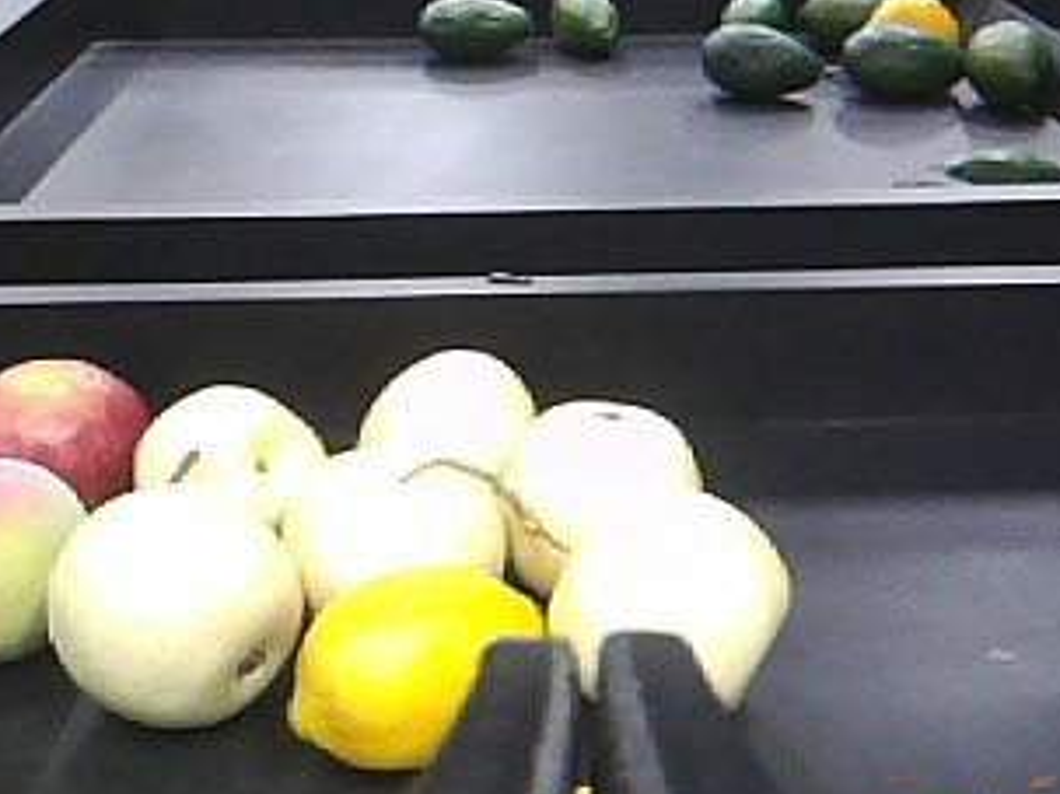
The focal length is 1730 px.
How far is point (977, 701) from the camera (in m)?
0.623
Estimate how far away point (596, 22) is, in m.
1.509
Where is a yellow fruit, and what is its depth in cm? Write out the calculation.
Pixel: (390, 655)
Opposite edges: (323, 747), (475, 569)
Size in pixels = √((475 - 323)² + (747 - 569)²) = 234 px
Real size ≈ 7.7 cm
Distance from the camera = focal length · real size / size in pixels = 1730 · 7.7 / 234 = 56.9 cm
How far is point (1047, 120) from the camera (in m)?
1.331
